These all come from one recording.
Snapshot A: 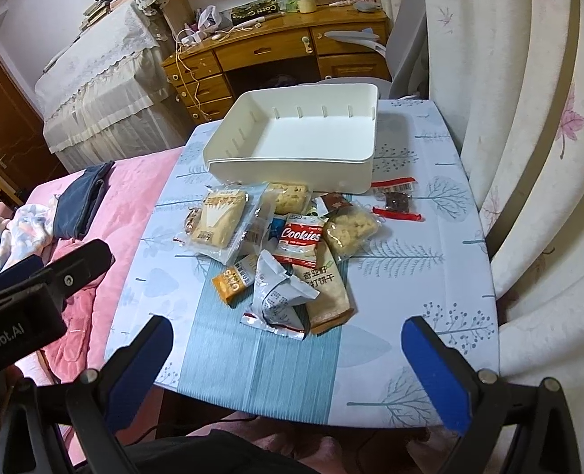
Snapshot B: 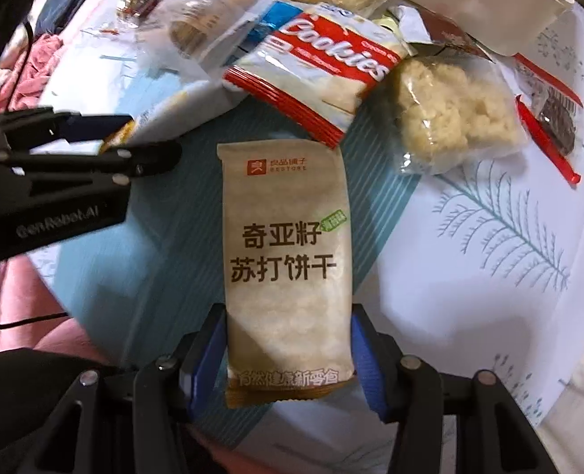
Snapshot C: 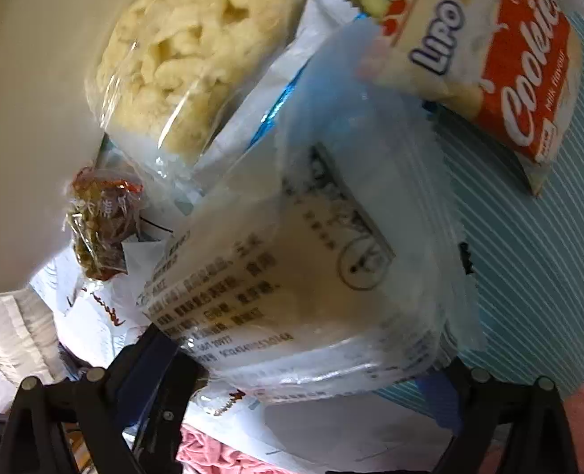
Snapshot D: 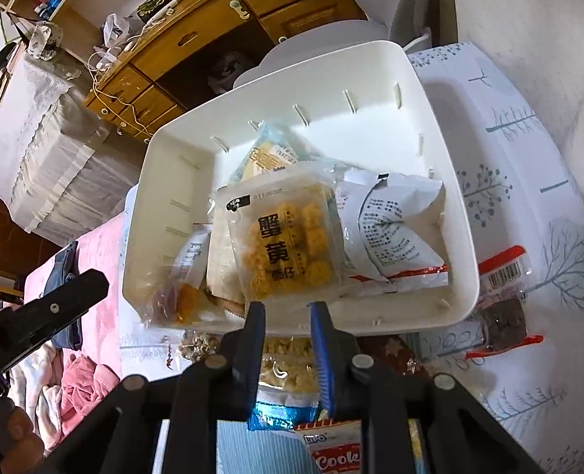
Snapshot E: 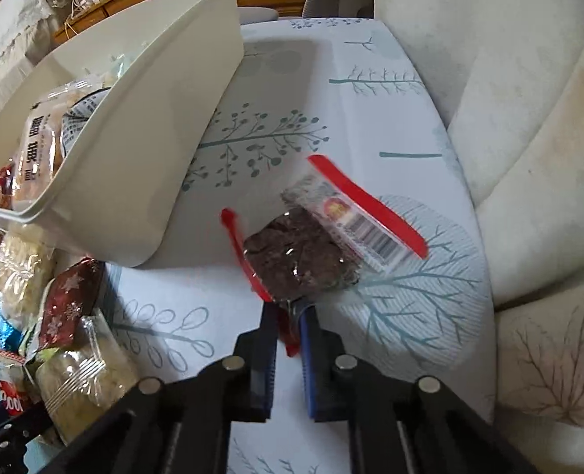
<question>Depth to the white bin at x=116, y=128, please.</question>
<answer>91 mm</answer>
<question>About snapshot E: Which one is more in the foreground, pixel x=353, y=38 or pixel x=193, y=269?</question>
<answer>Pixel x=193, y=269</answer>
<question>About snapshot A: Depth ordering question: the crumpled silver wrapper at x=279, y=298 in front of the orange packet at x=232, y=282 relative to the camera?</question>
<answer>Yes</answer>
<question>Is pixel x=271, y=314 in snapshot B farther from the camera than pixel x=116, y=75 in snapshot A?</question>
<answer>No</answer>
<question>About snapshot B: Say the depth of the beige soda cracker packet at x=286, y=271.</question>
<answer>107 mm</answer>
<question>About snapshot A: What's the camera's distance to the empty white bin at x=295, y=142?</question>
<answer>572 mm</answer>
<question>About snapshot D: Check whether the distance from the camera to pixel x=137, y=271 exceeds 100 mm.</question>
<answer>Yes</answer>
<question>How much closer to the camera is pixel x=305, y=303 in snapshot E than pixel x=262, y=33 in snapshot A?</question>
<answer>872 mm</answer>
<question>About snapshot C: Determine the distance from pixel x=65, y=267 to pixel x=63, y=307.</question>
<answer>78 mm</answer>
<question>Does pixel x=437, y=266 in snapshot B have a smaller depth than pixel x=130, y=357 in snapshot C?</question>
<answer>No</answer>
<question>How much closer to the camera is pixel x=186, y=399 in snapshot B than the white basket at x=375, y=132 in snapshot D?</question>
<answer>213 mm</answer>
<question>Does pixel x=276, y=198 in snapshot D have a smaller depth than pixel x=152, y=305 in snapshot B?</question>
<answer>No</answer>
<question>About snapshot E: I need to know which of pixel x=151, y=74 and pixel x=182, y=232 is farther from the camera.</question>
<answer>Pixel x=182, y=232</answer>
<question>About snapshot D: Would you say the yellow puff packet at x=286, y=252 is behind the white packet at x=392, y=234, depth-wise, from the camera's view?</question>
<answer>Yes</answer>
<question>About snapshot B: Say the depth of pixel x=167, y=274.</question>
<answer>165 mm</answer>
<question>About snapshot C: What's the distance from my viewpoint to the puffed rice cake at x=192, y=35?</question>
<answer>58 mm</answer>
